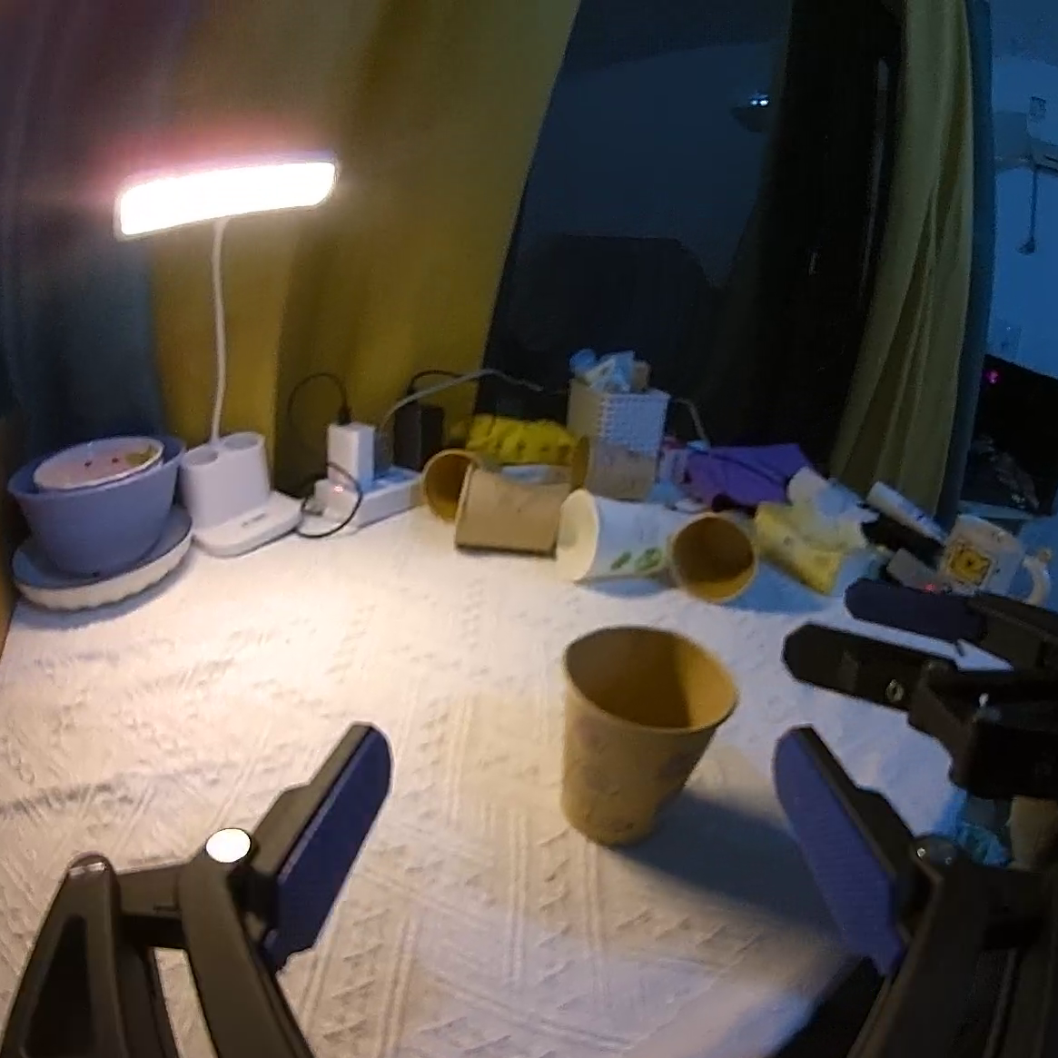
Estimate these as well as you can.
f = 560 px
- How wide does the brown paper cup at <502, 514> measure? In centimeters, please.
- 5.9 cm
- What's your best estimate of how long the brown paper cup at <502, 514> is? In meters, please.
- 0.084 m
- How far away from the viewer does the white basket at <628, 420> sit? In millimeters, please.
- 641 mm
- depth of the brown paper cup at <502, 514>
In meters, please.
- 0.453 m
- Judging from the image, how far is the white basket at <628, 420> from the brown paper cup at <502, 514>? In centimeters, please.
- 26.5 cm
